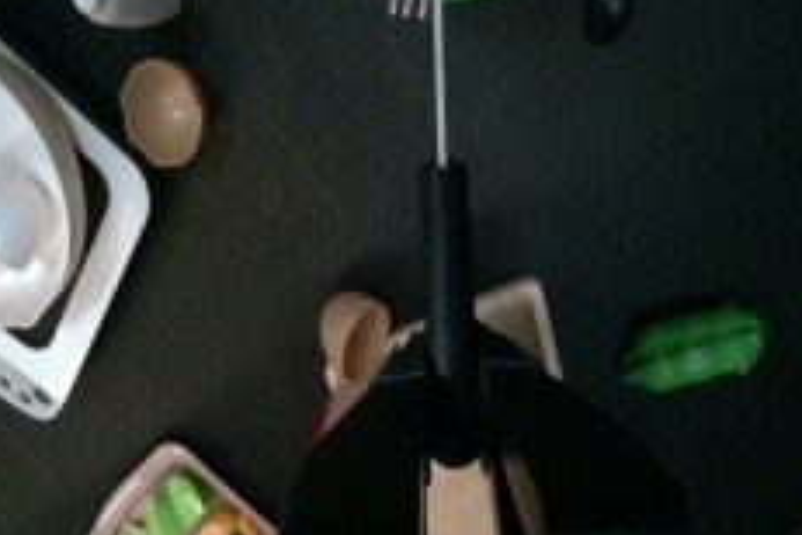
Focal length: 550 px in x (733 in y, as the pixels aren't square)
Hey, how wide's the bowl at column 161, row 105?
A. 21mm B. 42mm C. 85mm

B

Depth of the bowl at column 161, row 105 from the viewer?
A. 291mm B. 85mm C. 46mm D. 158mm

A

